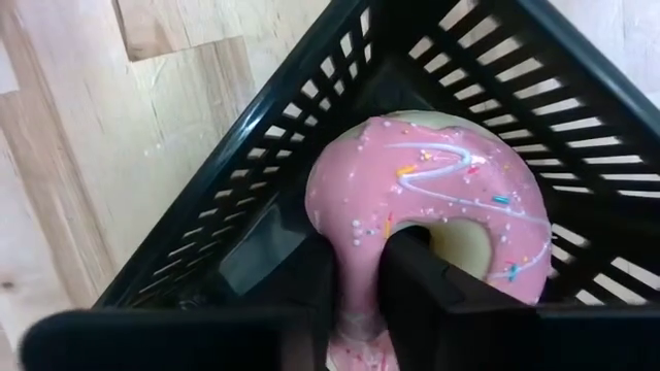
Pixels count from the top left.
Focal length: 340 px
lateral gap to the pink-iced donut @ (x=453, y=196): right 2.2 cm
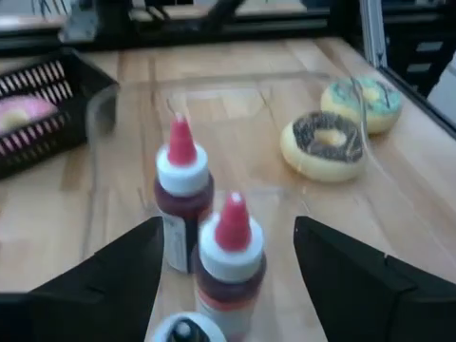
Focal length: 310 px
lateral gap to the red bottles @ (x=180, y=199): left 2.2 cm
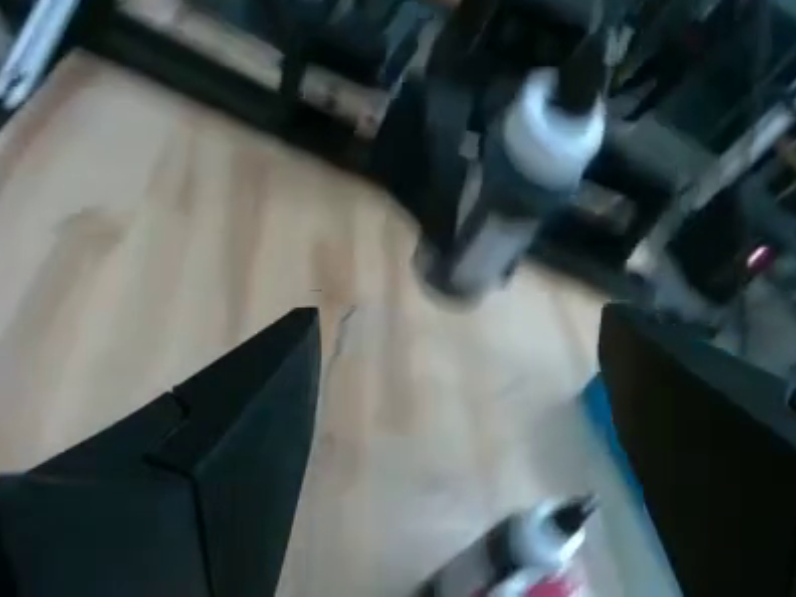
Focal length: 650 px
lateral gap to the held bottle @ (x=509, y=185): right 1.8 cm
